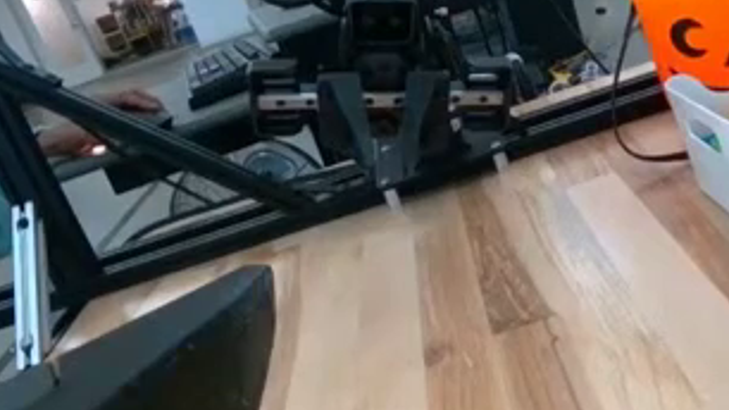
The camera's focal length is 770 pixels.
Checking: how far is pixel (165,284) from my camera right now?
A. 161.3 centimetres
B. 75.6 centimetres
B. 75.6 centimetres
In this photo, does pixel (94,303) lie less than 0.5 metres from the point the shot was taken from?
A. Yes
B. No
B. No
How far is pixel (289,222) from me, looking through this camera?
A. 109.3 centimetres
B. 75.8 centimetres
B. 75.8 centimetres
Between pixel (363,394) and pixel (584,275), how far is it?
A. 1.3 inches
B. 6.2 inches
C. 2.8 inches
B. 6.2 inches
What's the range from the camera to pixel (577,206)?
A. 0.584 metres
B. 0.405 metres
A. 0.584 metres
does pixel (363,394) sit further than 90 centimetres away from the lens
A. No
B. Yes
A. No
